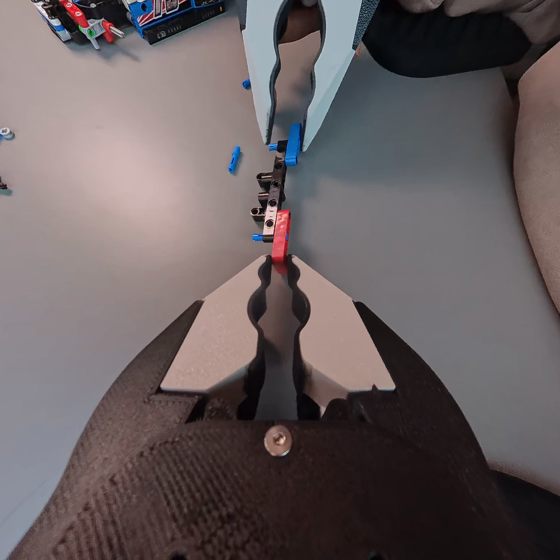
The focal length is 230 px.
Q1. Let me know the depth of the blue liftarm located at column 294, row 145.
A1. 175 mm

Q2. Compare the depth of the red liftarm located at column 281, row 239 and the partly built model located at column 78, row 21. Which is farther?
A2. the partly built model

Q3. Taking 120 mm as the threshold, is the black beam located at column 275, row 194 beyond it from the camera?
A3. yes

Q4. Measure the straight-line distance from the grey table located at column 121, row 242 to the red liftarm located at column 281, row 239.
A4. 117 mm

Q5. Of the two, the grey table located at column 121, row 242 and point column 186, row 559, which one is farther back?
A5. the grey table located at column 121, row 242

